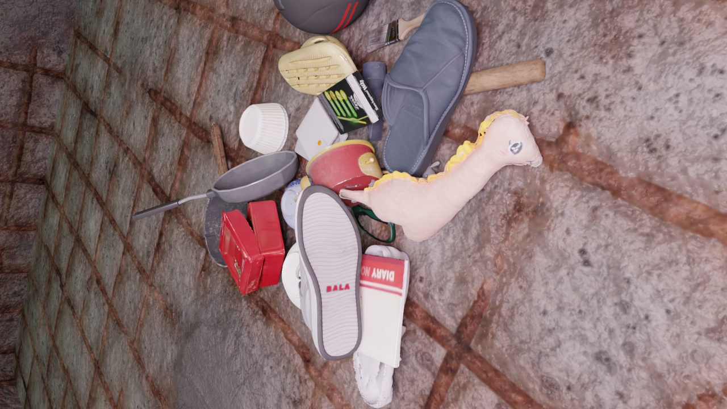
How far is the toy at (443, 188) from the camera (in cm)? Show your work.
Edges: (354, 201), (526, 116)
Actual size across the view ≈ 26.4 cm
Apparent size = √((526 − 354)² + (201 − 116)²) = 192 px
Focal length ≈ 520 px
Depth = focal length × actual size / apparent size = 520 × 26.4 / 192 = 71.5 cm
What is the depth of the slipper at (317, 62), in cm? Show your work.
Edges: (287, 83), (345, 46)
Actual size across the view ≈ 12.4 cm
Apparent size = √((345 − 287)² + (83 − 46)²) = 69 px
Depth = focal length × actual size / apparent size = 520 × 12.4 / 69 = 93.4 cm
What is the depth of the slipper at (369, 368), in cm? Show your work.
Edges: (388, 245), (370, 406)
Actual size across the view ≈ 25.4 cm
Apparent size = √((388 − 370)² + (406 − 245)²) = 162 px
Depth = focal length × actual size / apparent size = 520 × 25.4 / 162 = 81.5 cm
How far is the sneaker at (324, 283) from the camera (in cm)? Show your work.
Edges: (325, 187), (335, 359)
Actual size across the view ≈ 27.0 cm
Apparent size = √((335 − 325)² + (359 − 187)²) = 172 px
Depth = focal length × actual size / apparent size = 520 × 27.0 / 172 = 81.6 cm
